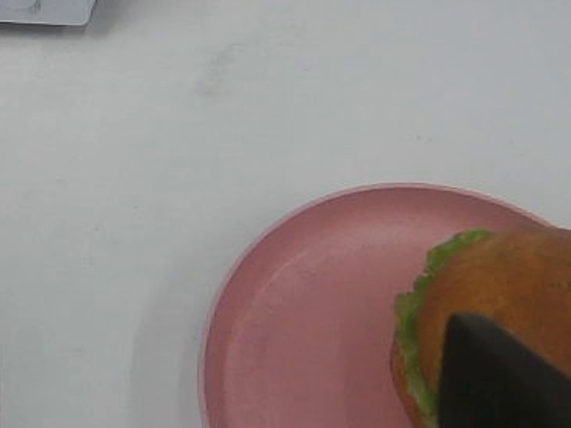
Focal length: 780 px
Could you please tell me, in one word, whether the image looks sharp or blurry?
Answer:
Blurry
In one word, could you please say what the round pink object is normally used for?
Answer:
Serving
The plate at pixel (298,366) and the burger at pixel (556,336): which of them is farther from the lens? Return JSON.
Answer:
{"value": "plate"}
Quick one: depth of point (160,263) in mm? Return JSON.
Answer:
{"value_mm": 414}
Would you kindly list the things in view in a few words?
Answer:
Burger, pink plate, white surface, dark gripper part, grey object corner
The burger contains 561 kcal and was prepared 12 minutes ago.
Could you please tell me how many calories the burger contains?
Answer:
561 kcal
